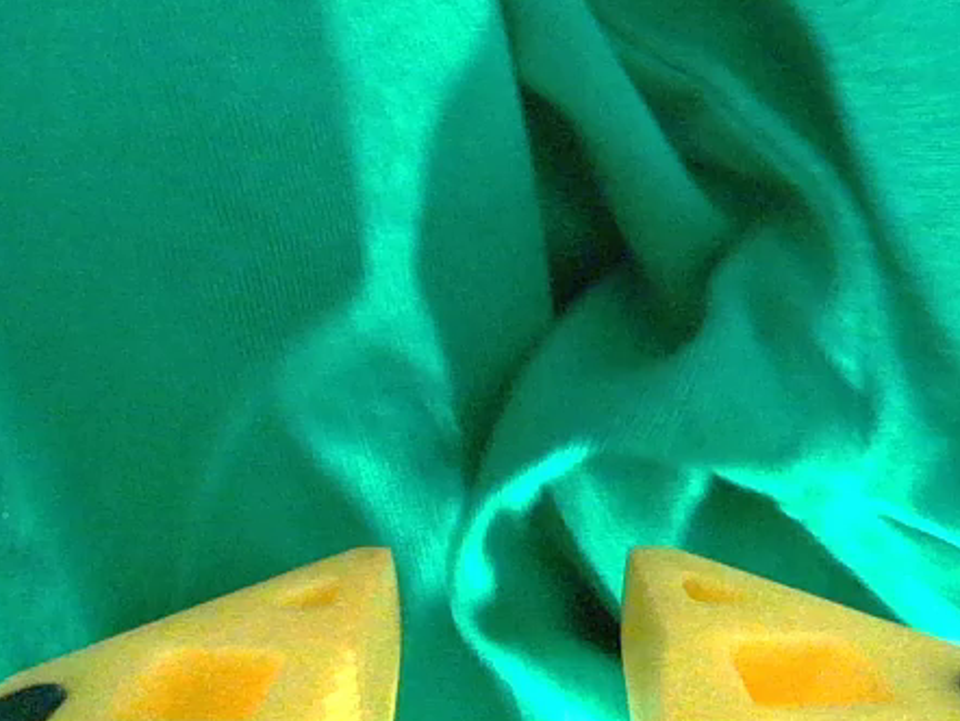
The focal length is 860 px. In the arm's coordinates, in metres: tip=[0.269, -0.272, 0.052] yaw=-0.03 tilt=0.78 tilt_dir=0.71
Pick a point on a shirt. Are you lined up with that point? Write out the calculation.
Shirt: at (670, 190)
Where the gripper would land if lowered straight down: (373, 532)
Gap right in the image: about 0.025 m
Gap up in the image: about 0.046 m
Image right, in the arm's axes = (cos(yaw), sin(yaw)) = (cos(-0.03), sin(-0.03)) = (1.000, -0.030)
Image up, in the arm's axes = (-sin(yaw), cos(yaw)) = (0.030, 1.000)
Move = gap right * image right + gap up * image up = 0.025 * (1.000, -0.030) + 0.046 * (0.030, 1.000) = (0.026, 0.045) m
Target = tip + move = (0.269, -0.272) + (0.026, 0.045) = (0.295, -0.227) m
Distance to move = sqrt(0.026^2 + 0.045^2) = 0.052 m
Lined up (within 0.02 m)? 0.052 >= 0.02, so no
